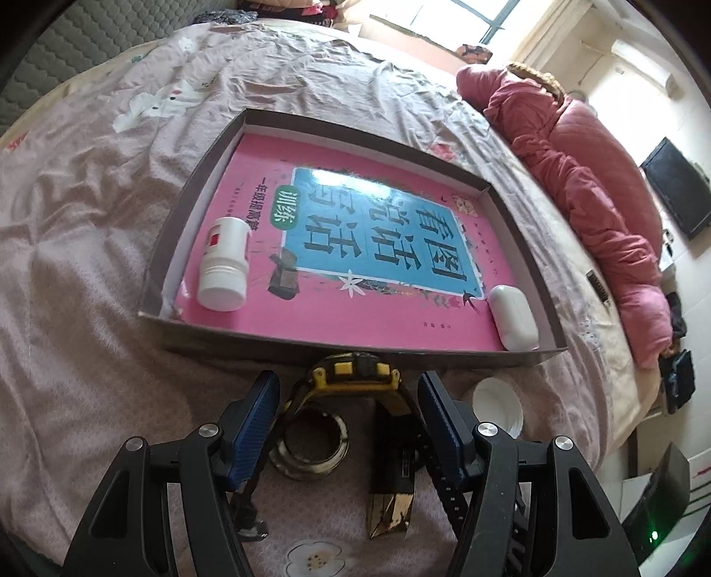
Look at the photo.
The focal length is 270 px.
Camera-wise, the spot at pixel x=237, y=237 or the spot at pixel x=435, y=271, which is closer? The spot at pixel x=237, y=237
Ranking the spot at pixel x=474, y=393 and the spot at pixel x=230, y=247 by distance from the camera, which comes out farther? The spot at pixel x=474, y=393
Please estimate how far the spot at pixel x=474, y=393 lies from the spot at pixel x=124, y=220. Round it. 27 cm
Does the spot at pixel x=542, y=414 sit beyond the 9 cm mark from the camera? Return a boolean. True
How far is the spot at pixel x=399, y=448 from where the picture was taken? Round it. 13 cm
